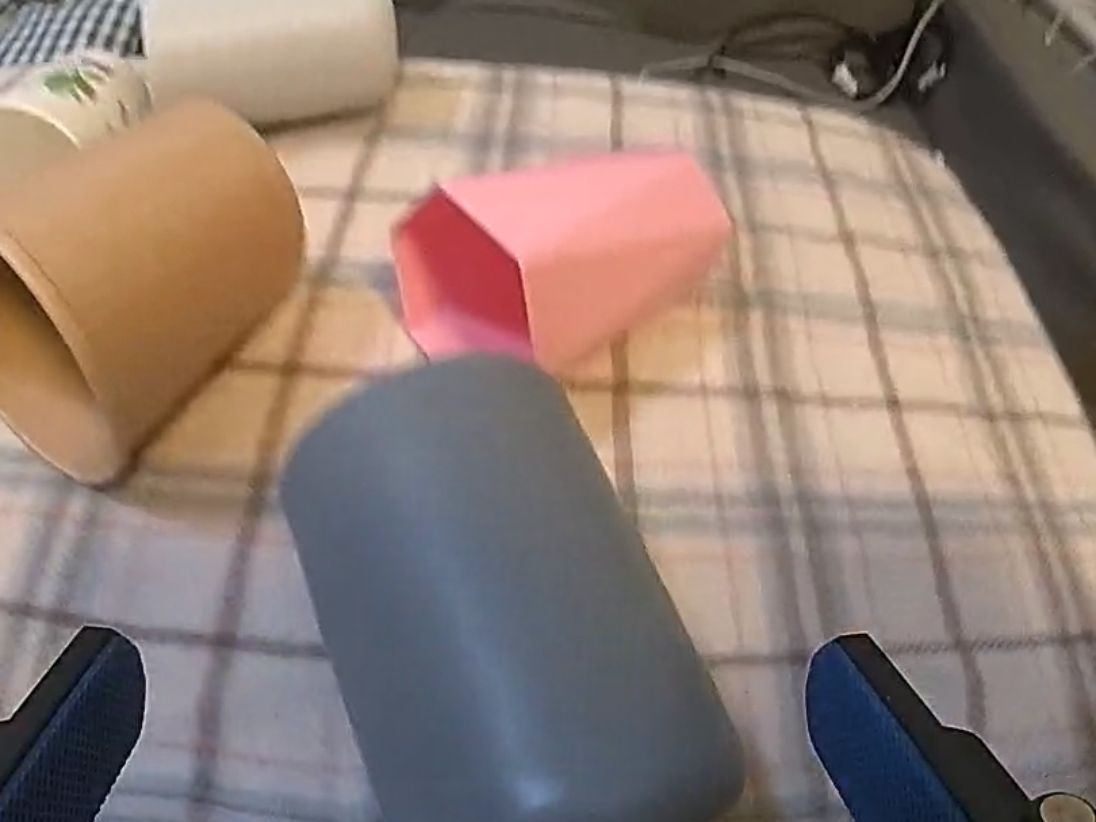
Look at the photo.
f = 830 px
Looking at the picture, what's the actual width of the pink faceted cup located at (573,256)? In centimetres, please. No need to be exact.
6cm
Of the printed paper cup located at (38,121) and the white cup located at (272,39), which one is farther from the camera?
the white cup
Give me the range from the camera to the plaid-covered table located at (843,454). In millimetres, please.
248mm
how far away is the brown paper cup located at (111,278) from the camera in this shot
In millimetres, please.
181mm
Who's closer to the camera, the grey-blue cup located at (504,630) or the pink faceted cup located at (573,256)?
the grey-blue cup
